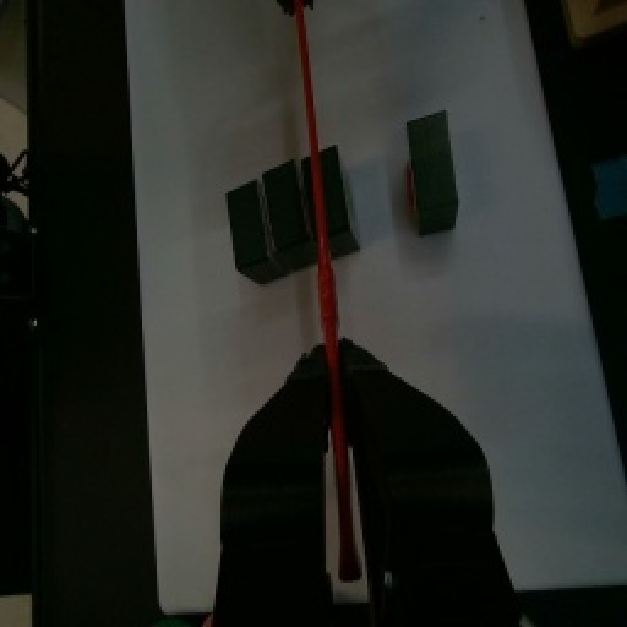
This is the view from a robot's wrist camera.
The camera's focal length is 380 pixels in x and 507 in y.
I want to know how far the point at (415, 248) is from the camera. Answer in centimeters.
23.4 centimeters or so.
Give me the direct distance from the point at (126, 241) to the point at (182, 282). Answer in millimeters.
roughly 62 millimeters
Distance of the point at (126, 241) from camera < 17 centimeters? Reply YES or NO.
NO
